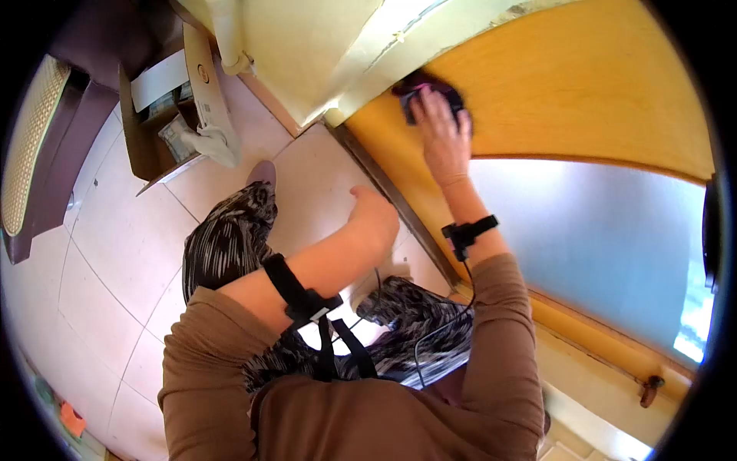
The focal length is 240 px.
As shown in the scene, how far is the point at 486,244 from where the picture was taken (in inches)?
12.76

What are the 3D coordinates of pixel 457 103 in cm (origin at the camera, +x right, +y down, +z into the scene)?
(13.7, -18.3, 27.7)

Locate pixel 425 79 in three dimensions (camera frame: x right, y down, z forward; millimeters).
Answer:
(91, -216, 275)

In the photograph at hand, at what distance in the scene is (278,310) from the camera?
19.7 cm

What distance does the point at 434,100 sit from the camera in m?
0.29

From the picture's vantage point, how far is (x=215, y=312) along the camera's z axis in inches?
6.65

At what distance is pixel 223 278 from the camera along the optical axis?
207 mm

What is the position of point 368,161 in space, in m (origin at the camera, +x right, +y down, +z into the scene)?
(0.024, -0.222, 0.711)

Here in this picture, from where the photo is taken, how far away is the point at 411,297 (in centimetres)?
68.1

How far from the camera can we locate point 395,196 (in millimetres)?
754

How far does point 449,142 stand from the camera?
0.33 metres

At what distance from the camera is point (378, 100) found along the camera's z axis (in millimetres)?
399

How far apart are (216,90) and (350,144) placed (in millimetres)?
425
